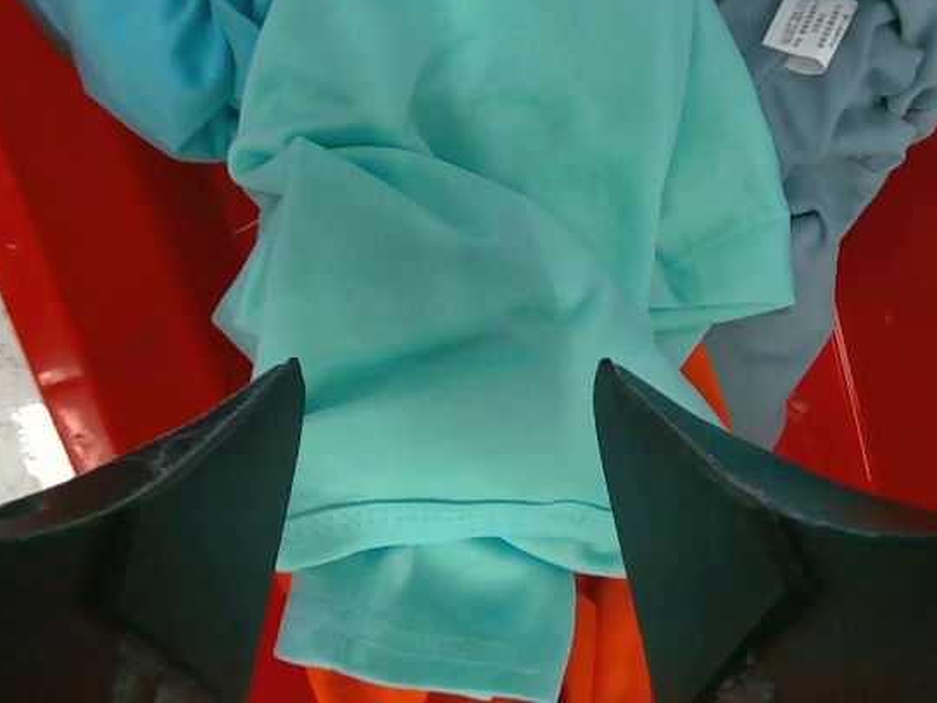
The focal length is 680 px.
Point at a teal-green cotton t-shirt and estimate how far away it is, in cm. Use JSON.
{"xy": [504, 158], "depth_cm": 19.1}
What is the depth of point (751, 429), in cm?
26.5
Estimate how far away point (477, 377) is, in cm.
17.7
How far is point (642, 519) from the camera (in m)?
0.105
